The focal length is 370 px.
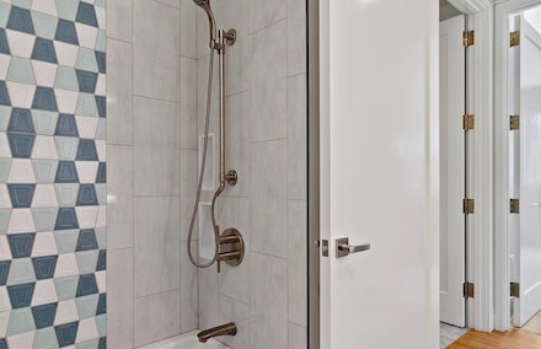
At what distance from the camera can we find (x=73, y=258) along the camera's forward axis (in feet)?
4.67

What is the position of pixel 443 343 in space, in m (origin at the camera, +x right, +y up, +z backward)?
(1.21, -1.19, -2.46)

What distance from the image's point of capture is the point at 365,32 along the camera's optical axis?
135 centimetres

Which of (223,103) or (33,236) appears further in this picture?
(223,103)

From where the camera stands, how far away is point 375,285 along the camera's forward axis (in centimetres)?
136

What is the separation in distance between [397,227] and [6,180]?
4.88 feet

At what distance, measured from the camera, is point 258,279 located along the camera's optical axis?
1.47 meters

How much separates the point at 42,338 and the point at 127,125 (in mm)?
901

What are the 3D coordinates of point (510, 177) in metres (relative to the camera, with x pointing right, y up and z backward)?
(1.79, -0.03, -2.72)

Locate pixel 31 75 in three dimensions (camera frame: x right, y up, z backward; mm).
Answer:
(-869, 355, -1362)

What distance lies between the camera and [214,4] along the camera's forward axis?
177 cm

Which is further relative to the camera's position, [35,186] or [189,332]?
[189,332]

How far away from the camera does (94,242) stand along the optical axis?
4.85ft

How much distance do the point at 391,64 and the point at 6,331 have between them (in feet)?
5.74

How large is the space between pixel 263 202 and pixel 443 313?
2223mm

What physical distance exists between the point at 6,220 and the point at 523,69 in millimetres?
3397

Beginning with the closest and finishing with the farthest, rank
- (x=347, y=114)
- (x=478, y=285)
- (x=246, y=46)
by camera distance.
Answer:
(x=347, y=114), (x=246, y=46), (x=478, y=285)

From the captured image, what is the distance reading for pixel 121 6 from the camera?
5.29 ft

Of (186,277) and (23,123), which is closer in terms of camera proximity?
(23,123)

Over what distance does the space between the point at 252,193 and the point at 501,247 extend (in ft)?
7.10

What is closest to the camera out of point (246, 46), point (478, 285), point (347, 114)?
point (347, 114)

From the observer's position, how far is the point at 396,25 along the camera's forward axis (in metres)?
1.53

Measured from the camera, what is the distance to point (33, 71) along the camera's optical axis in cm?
137
